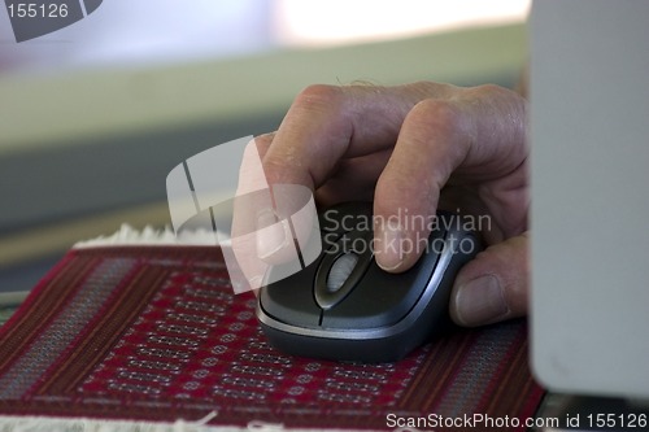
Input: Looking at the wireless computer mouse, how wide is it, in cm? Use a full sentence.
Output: Measured across, the wireless computer mouse comes to 5.2 cm.
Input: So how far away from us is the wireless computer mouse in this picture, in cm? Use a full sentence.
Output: The wireless computer mouse appears at a camera distance of 55.2 cm.
